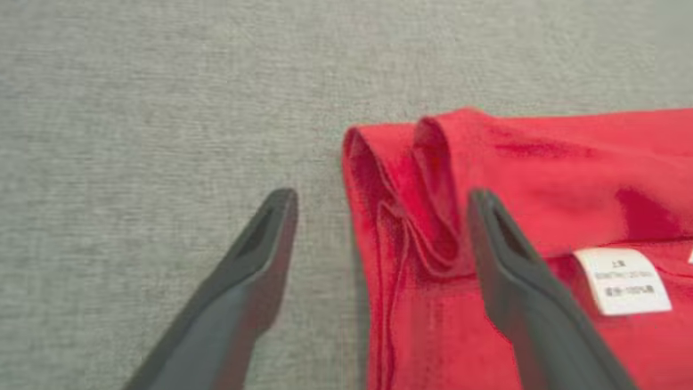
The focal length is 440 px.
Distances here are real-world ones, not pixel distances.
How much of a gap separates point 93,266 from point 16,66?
0.076m

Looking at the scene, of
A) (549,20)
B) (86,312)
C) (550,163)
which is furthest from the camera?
(549,20)

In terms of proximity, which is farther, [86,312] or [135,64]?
[135,64]

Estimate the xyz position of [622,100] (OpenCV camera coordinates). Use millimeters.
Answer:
(140, -48, 212)

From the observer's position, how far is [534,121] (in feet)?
0.578

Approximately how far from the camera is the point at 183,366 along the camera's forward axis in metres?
0.067

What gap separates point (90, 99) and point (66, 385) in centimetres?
8.6

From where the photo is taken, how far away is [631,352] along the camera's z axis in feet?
0.441

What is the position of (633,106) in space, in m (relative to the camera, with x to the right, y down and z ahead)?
(0.146, -0.045, 0.211)

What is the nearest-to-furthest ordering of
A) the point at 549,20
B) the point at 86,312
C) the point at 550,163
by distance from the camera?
the point at 86,312 → the point at 550,163 → the point at 549,20

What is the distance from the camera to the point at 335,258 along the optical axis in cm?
13.7

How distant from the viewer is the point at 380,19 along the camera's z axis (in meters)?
0.198

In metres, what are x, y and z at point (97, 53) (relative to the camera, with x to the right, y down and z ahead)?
(-0.086, -0.049, 0.152)

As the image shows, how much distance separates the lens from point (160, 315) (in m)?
0.118

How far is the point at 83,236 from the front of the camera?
0.401 feet

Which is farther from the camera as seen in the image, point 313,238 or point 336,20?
point 336,20

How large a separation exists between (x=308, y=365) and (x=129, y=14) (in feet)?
0.463

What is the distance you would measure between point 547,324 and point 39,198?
13.1 centimetres

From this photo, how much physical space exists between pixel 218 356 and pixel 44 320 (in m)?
0.069

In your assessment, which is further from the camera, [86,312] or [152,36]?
[152,36]

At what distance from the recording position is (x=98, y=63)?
0.150m

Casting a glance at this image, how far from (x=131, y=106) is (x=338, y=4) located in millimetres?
102

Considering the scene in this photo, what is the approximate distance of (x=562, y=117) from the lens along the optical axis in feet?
0.601
